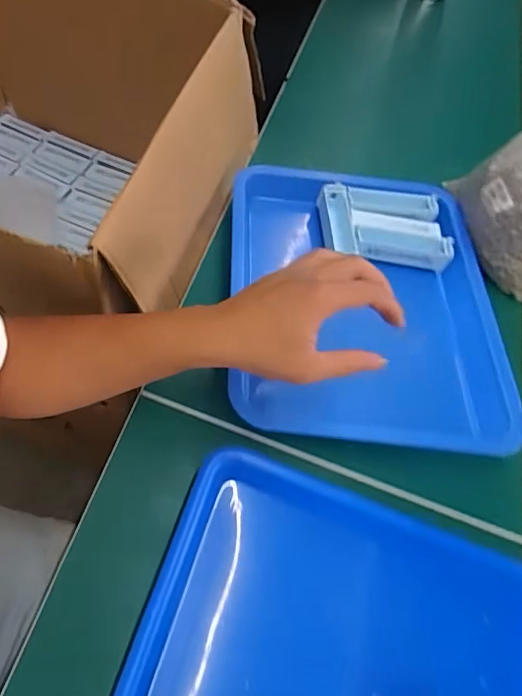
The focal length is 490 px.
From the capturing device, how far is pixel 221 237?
23.52 inches

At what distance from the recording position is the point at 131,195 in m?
0.404

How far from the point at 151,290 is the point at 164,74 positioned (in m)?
0.527

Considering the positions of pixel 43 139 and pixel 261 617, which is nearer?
pixel 261 617

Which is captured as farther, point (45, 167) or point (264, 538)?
point (45, 167)

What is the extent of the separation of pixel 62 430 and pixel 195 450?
546mm

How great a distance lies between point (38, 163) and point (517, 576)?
0.838 m

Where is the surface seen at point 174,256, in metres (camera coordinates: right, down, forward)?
(-0.096, -0.098, 0.499)

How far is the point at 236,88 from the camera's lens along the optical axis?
0.565 metres

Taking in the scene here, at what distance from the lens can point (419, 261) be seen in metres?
0.582

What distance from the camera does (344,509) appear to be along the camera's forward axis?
0.424 m

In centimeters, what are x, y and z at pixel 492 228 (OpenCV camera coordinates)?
(23.1, -13.1, 57.8)

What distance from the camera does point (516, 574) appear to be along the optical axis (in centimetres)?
42.6

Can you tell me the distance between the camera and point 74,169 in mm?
783

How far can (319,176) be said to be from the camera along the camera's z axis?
0.598 metres

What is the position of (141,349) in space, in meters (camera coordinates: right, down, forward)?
(-0.096, -0.001, 0.365)

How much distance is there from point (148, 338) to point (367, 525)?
9.07 inches

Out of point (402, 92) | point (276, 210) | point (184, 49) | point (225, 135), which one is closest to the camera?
point (225, 135)

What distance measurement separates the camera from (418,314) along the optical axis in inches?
22.21

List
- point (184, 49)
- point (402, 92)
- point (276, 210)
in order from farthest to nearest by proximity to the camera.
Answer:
point (402, 92), point (184, 49), point (276, 210)

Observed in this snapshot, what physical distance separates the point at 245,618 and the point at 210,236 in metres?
0.384

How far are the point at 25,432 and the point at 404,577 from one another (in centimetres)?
77.3

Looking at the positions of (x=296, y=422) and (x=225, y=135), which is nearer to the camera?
(x=296, y=422)
